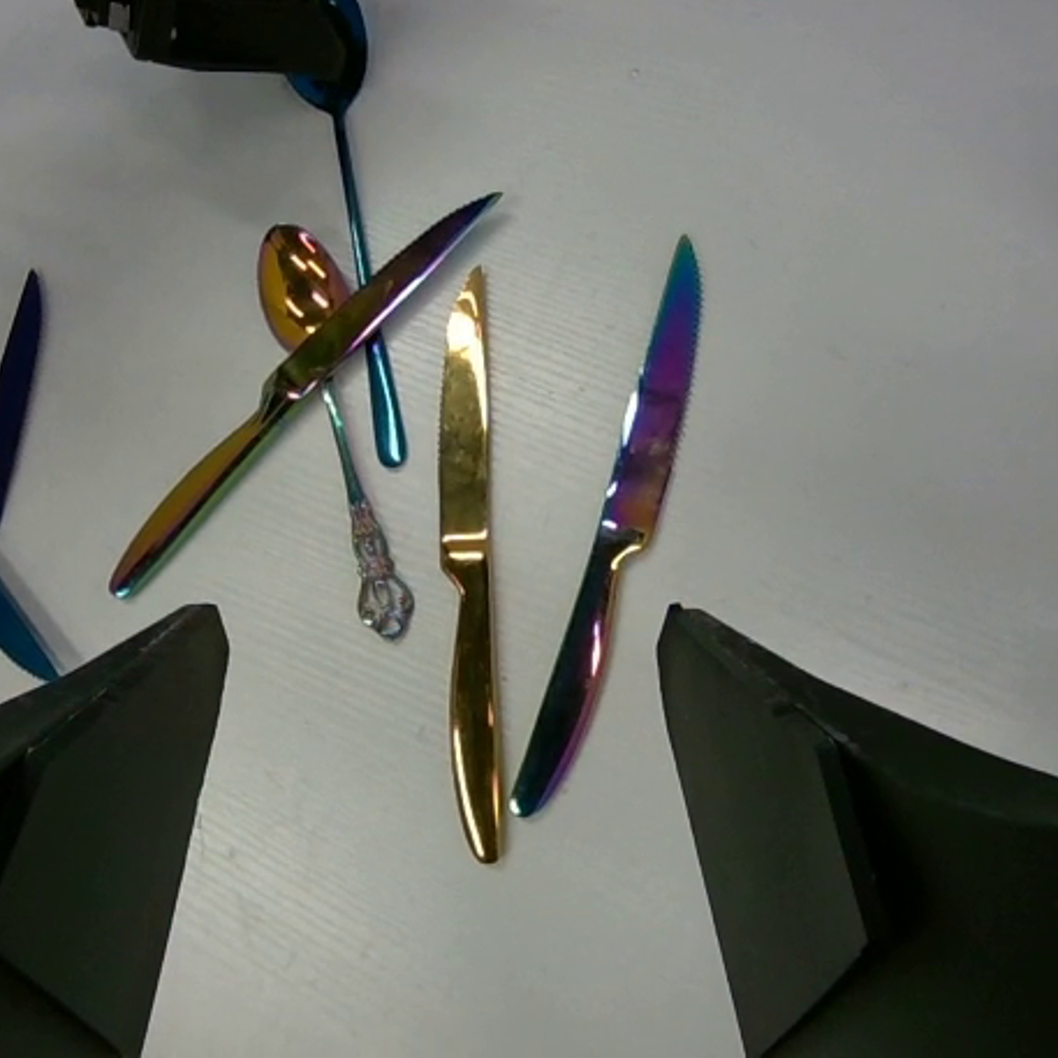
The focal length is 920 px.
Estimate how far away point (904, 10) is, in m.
0.33
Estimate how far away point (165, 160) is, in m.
0.40
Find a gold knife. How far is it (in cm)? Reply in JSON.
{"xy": [461, 572], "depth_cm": 33.1}
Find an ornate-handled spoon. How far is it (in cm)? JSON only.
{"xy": [346, 491], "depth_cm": 35.0}
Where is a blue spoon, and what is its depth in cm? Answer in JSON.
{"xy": [359, 248], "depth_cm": 36.3}
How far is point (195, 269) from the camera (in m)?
0.38
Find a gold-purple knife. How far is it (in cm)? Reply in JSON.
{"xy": [283, 399], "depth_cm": 35.7}
